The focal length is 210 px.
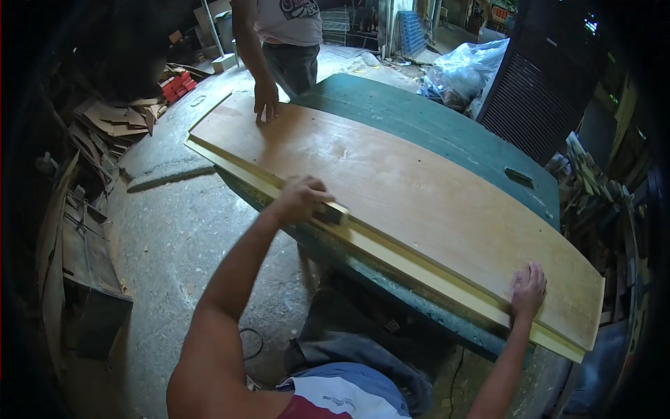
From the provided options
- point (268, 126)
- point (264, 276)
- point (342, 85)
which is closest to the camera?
point (268, 126)

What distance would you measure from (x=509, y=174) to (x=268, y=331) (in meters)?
1.330

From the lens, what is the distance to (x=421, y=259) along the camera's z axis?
0.449m

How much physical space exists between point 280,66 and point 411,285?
3.420 feet

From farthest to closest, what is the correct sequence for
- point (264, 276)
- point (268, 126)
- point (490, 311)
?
point (264, 276)
point (268, 126)
point (490, 311)

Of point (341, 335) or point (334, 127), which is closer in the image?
point (341, 335)

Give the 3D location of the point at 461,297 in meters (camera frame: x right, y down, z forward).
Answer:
(0.297, 0.181, 0.414)

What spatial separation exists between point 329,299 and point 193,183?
1.652m

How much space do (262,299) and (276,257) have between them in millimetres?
256

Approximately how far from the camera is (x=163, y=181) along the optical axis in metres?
1.523

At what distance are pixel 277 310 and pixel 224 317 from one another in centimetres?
83.2

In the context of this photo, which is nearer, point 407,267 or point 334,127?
point 407,267

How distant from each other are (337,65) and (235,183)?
2307 mm

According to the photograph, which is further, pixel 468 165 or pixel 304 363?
pixel 468 165

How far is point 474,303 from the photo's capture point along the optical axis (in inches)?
15.77

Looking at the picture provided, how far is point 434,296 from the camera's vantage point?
0.437m

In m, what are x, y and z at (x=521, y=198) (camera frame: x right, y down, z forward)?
(0.610, -0.072, 0.497)

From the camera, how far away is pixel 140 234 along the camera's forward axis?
1378mm

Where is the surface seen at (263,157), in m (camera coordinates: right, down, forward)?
(-0.220, -0.195, 0.619)

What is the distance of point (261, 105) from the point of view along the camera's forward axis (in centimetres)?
67.3

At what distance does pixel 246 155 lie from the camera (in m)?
0.633

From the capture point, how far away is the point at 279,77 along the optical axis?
2.771 ft

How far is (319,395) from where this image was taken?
0.223 metres
